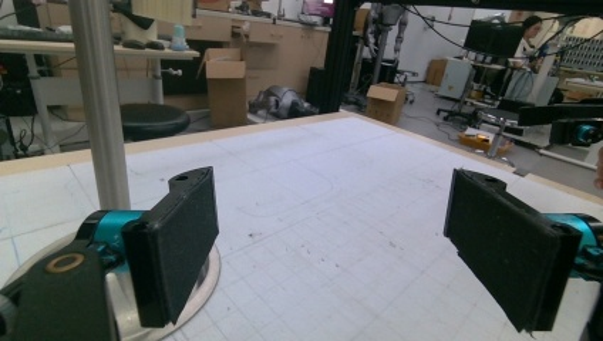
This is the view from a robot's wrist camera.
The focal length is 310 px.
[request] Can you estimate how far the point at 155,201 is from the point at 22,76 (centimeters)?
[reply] 244.6 cm
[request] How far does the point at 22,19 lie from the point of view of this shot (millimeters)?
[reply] 1443 mm
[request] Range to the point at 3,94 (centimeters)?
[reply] 196.7 cm
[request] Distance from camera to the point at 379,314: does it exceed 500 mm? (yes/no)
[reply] no
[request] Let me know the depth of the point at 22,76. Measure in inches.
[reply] 79.0 in
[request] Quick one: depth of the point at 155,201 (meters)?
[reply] 0.342 m
